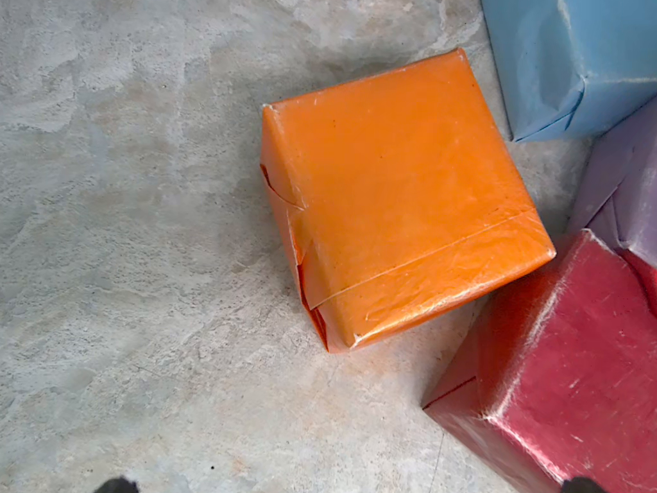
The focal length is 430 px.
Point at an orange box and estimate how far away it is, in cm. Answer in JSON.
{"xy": [403, 210], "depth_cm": 23.5}
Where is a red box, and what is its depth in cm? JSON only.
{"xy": [570, 391], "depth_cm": 23.7}
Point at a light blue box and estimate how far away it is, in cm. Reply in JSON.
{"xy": [596, 17], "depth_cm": 30.0}
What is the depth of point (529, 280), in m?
0.274
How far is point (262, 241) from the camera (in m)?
0.295
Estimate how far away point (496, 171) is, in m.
0.252
